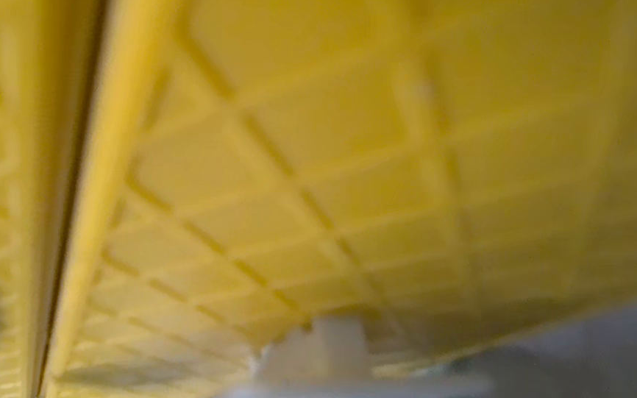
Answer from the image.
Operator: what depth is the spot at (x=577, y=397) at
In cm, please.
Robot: 9.0
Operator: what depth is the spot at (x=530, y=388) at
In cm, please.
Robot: 9.6
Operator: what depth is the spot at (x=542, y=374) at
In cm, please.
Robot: 9.4
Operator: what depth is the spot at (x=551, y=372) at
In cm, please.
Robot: 9.3
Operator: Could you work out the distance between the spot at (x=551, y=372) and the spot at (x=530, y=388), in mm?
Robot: 5
